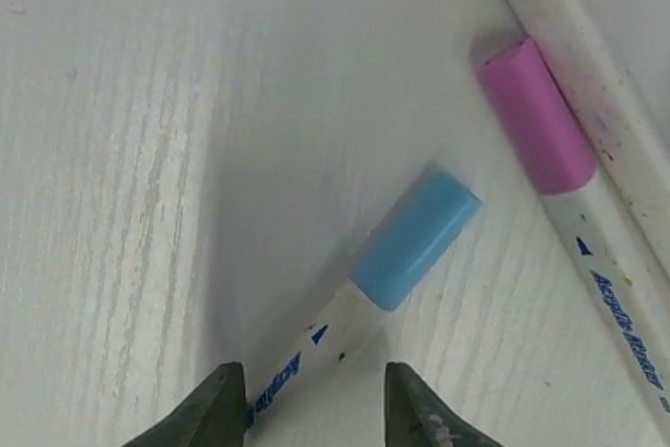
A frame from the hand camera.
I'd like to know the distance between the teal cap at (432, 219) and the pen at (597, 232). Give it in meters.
My estimate is 0.035 meters.
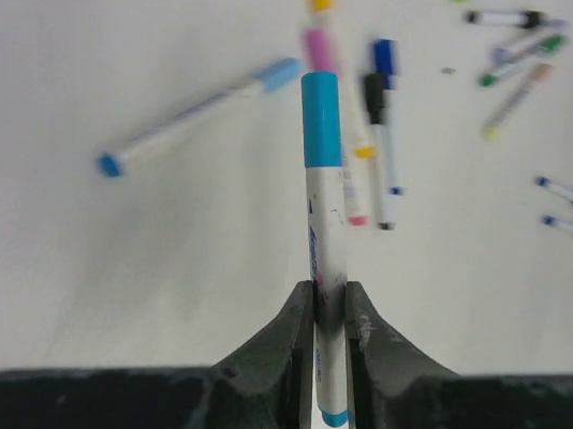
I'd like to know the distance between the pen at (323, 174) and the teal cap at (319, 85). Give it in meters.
My estimate is 0.028 meters.
